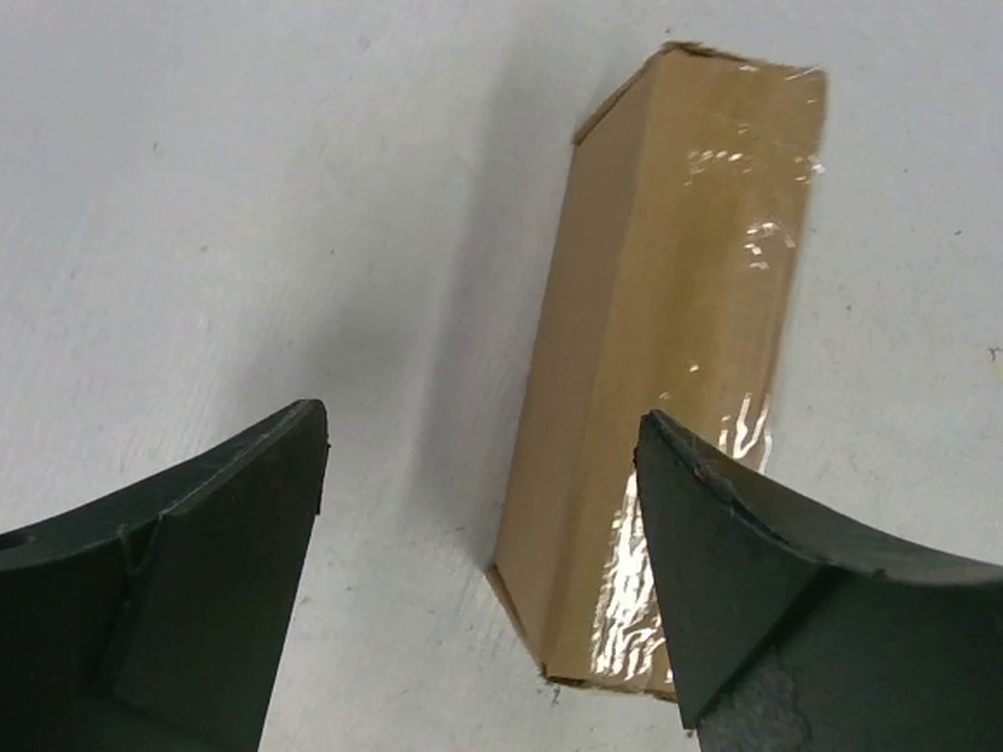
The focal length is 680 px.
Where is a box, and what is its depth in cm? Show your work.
Position in the image: (696, 165)
Opposite edges: (595, 686), (721, 52)
Span in the image = √((721 - 595)² + (686 - 52)²) = 646 px
Physical span ≈ 18.4 cm
Depth = focal length · physical span / span in the image = 680 · 18.4 / 646 = 19.4 cm
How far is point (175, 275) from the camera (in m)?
0.250
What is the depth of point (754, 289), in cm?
19.7
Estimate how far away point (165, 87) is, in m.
0.250
